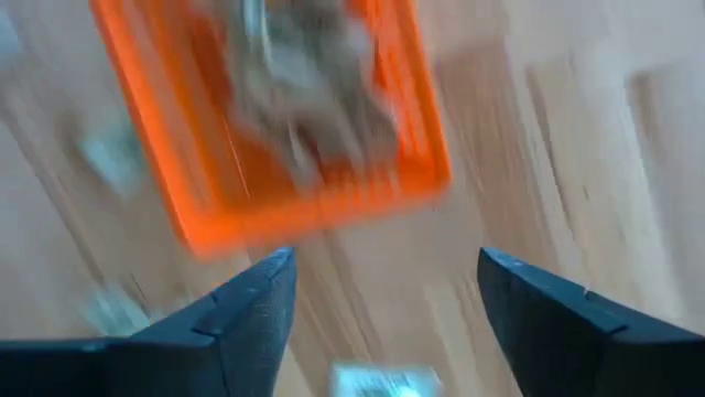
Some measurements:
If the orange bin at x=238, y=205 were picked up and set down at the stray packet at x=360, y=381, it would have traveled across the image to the right.
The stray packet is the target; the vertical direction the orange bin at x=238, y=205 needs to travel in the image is down.
